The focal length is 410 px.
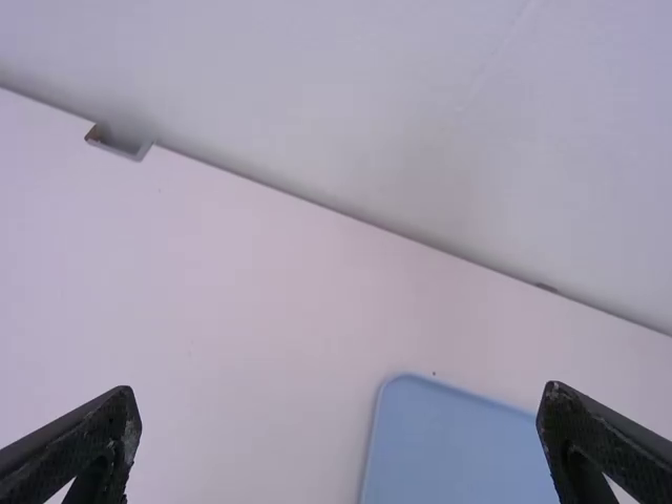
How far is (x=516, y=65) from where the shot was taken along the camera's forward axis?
342 millimetres

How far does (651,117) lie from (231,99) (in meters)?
0.393

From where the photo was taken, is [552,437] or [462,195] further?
[462,195]

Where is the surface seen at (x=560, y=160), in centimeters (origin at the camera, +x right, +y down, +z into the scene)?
(22.2, -9.6, 40.7)

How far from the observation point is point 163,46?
392mm

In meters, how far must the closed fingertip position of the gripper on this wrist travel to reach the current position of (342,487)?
0.313

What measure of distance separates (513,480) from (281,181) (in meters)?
0.414

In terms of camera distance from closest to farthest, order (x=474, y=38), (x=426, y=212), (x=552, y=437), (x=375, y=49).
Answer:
(x=552, y=437) → (x=474, y=38) → (x=375, y=49) → (x=426, y=212)

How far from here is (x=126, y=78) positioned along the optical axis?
432 mm

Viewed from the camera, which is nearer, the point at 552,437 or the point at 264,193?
the point at 552,437

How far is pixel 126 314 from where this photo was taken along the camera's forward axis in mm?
374

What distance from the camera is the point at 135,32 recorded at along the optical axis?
0.386m

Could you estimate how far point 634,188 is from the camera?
1.372 ft

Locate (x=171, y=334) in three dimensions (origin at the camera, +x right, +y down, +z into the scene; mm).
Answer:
(-152, 71, 378)

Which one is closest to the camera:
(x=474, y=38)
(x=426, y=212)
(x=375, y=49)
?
(x=474, y=38)

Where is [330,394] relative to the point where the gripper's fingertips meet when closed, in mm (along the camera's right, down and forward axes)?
(-7, 97, 301)

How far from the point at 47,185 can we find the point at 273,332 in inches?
10.72

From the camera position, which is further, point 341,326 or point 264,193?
point 264,193

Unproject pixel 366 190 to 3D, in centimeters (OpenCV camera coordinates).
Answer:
(3.6, -7.9, 49.5)

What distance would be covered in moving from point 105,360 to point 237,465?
0.144 meters

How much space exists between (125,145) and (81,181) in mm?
72

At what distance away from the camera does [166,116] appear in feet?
1.519

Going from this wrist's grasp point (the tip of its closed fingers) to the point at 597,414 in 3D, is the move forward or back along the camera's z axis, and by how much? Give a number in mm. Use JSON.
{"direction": "back", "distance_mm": 20}

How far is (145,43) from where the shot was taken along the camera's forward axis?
0.393 m

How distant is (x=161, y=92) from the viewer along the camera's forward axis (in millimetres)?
438

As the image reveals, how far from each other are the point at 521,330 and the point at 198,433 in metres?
0.385

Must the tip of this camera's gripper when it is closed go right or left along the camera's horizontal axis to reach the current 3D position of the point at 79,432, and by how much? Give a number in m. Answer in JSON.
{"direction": "left", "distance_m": 0.048}
